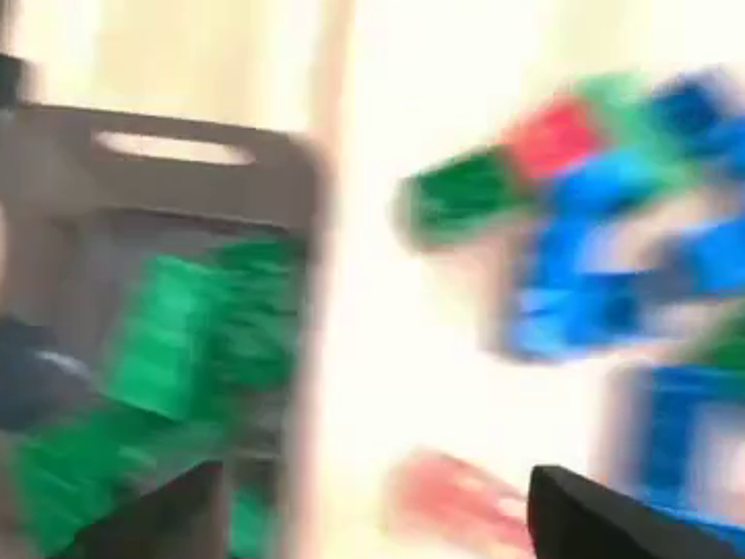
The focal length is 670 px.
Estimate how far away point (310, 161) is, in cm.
25.3
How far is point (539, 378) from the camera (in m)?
0.315
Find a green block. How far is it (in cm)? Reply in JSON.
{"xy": [471, 190], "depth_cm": 31.1}
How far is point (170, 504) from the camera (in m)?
0.084
